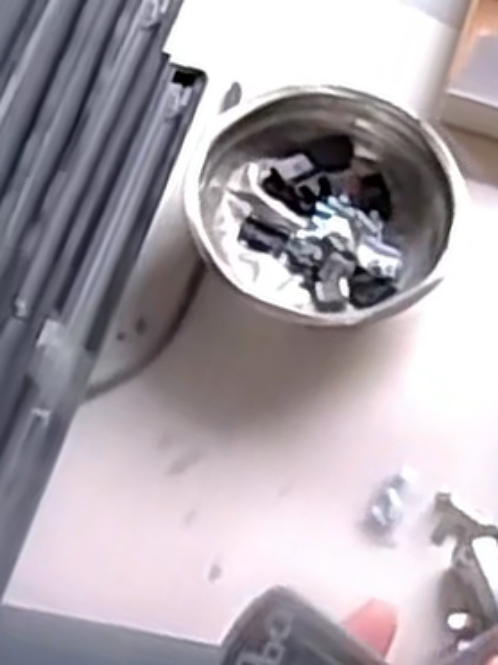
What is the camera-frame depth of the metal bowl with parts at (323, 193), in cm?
91.4
